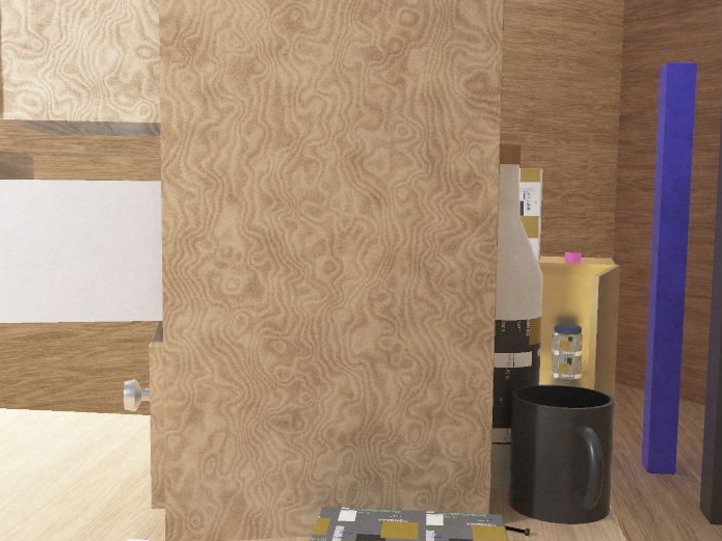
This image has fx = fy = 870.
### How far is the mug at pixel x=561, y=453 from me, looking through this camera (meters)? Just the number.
0.681

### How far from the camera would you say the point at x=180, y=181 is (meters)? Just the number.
0.612

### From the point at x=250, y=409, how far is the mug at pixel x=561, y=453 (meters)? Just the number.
0.246

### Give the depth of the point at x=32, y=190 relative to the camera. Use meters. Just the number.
0.621

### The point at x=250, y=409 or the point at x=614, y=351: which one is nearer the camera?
point at x=250, y=409

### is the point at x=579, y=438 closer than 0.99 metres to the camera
yes

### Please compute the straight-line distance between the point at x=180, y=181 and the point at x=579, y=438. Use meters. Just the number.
0.362

